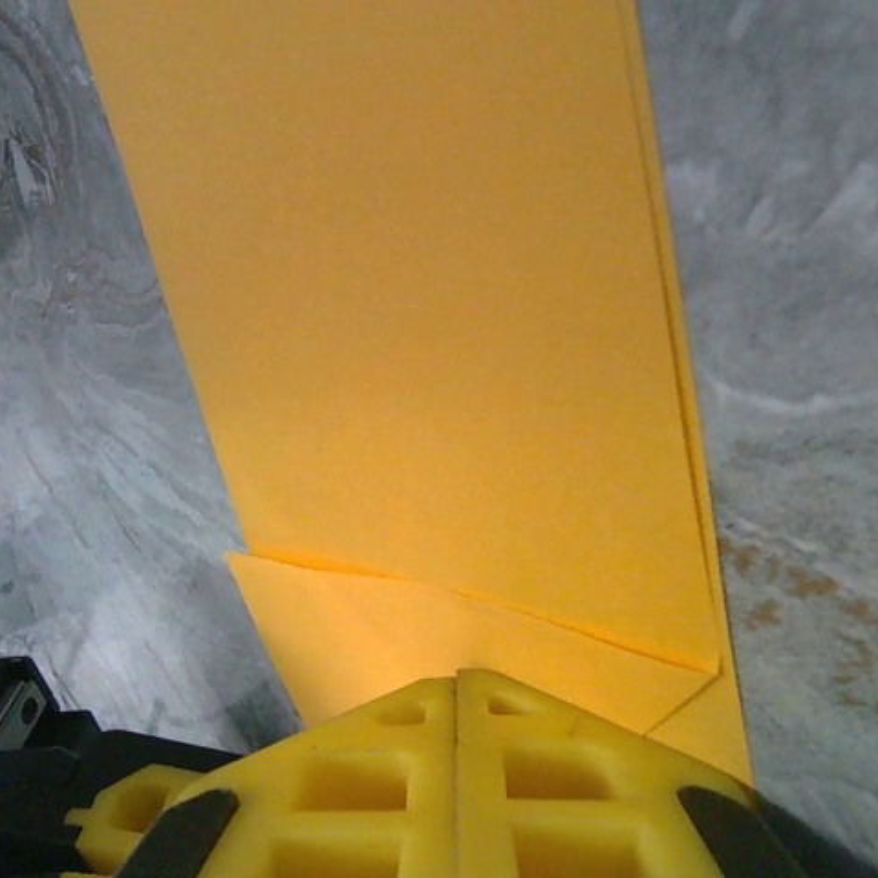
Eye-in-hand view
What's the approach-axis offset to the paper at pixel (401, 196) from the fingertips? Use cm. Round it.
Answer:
Around 1 centimeter to go.
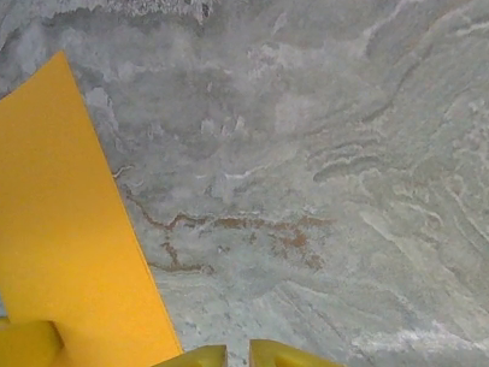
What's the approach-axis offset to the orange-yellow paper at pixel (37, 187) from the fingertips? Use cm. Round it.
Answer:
Around 11 centimeters to go.
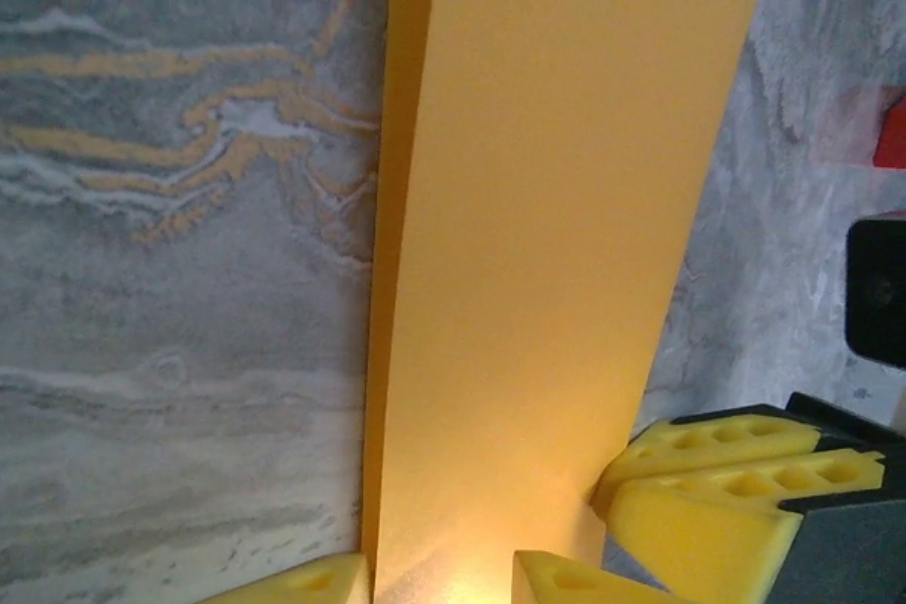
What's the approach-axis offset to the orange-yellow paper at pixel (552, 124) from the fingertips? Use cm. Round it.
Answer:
Around 3 centimeters to go.
